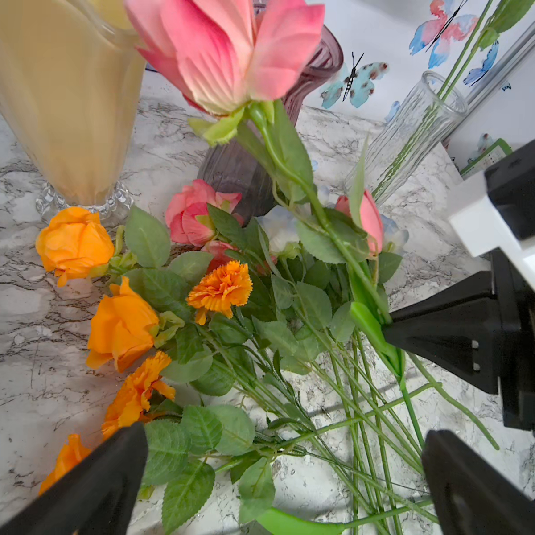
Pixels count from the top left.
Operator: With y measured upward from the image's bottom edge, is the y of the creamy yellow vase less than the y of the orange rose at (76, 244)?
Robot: no
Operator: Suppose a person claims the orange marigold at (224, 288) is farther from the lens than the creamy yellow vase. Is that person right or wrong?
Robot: right
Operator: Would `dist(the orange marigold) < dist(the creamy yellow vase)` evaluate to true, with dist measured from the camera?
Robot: no
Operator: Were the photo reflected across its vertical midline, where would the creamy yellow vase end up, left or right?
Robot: right
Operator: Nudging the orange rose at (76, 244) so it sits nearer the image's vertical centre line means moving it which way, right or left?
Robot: right
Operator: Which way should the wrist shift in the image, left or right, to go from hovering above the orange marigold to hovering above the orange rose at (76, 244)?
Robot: left
